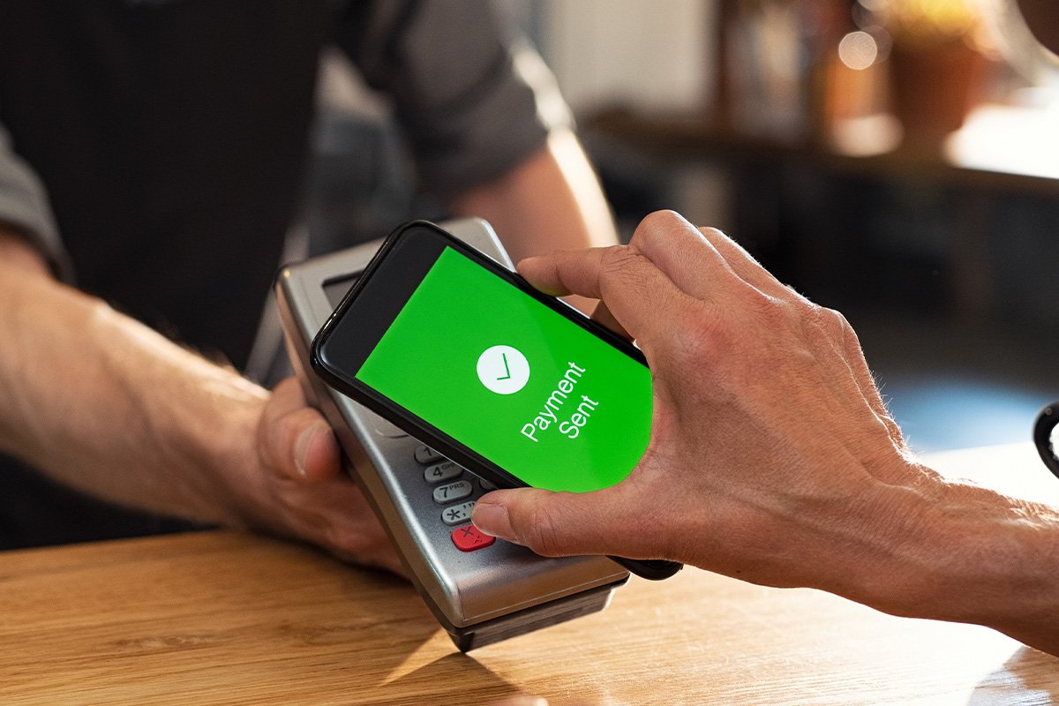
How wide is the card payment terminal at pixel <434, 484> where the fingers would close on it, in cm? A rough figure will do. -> About 10 cm.
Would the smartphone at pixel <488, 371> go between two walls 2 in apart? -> Nope.
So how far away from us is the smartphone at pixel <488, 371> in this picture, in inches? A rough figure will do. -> About 22 in.
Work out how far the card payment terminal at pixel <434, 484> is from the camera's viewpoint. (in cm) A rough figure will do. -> About 56 cm.
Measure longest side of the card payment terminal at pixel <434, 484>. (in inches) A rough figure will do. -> About 6 in.
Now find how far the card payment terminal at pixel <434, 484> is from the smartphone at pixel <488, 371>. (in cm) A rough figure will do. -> About 5 cm.
